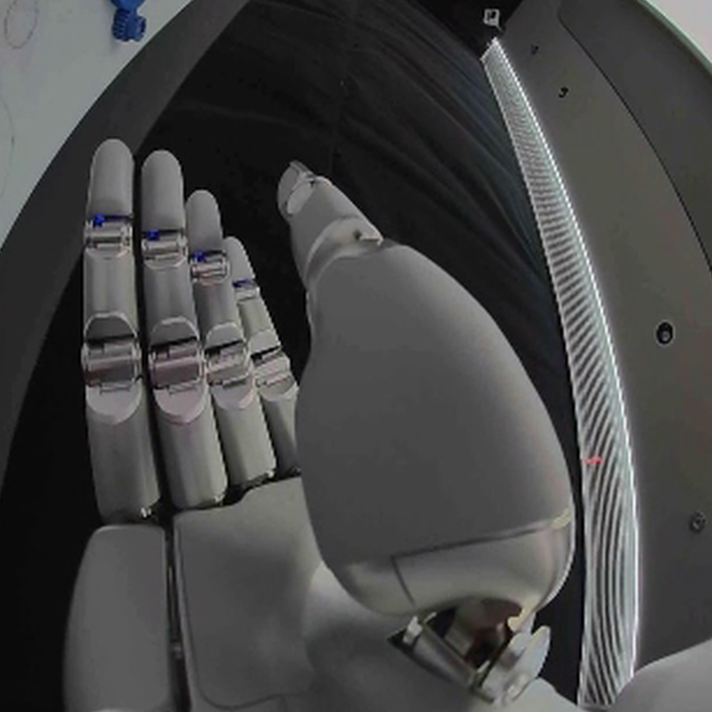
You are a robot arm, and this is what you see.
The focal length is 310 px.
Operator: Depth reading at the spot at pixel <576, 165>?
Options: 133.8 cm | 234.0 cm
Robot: 133.8 cm
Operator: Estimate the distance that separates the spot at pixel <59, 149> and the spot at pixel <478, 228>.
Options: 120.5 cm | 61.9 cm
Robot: 120.5 cm
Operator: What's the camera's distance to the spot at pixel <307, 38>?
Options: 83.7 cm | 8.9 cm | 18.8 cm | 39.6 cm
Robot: 83.7 cm
